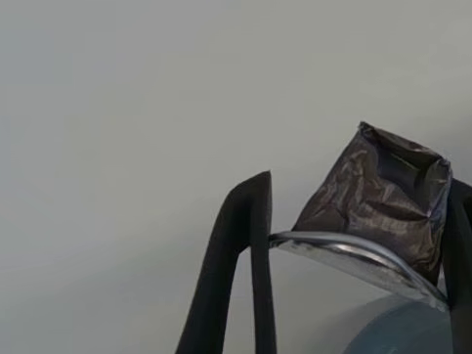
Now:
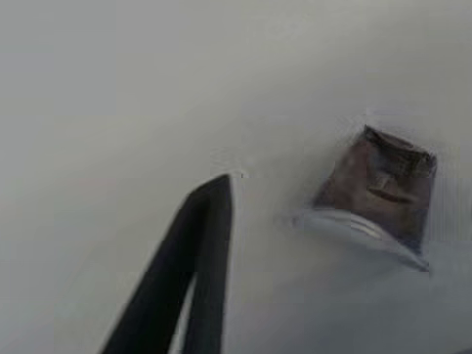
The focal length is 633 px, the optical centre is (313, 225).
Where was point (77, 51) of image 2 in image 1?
[219, 22]
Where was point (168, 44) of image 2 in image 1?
[288, 20]
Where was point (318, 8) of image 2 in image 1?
out of view
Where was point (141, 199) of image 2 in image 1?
[255, 135]
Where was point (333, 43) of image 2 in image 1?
[411, 24]
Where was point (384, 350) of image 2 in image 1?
hidden
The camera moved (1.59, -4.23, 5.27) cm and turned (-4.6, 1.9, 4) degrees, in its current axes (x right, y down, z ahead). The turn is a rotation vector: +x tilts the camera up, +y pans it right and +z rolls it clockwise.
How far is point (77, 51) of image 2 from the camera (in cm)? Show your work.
Same point in image 1: (219, 22)
Lens distortion: small
Corrected for the turn = (219, 22) rotated by (4.6, -1.9, -4) degrees = (178, -29)
Parallax in x = 178 − 77 = 101 px
Pixels from centre = 178 − 313 = -135 px
Depth = (focal length × move right − pixels from centre × move ahead) ÷ parallax = (633 × 1.59 − (-135) × 5.27) ÷ 101 = (1006.47 − (-711.45)) ÷ 101 = 1717.92 ÷ 101 = 17.0 cm
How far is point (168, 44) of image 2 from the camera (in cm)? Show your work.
Same point in image 1: (288, 20)
Lens distortion: small
Corrected for the turn = (288, 20) rotated by (4.6, -1.9, -4) degrees = (249, -35)
Parallax in x = 249 − 168 = 81 px
Pixels from centre = 249 − 313 = -64 px
Depth = (focal length × move right − pixels from centre × move ahead) ÷ parallax = (633 × 1.59 − (-64) × 5.27) ÷ 81 = (1006.47 − (-337.28)) ÷ 81 = 1343.75 ÷ 81 = 16.6 cm
